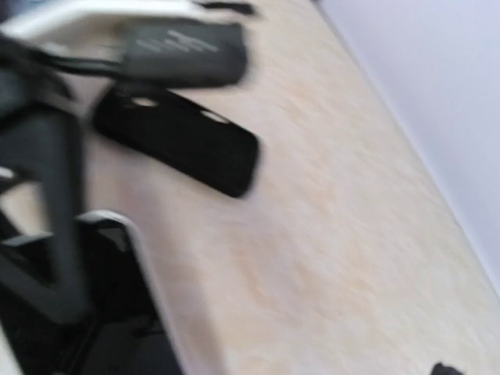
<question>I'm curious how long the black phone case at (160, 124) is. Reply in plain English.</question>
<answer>Looks like 14.7 cm.</answer>
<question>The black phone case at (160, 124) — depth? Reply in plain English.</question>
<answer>Somewhere near 34.0 cm.</answer>
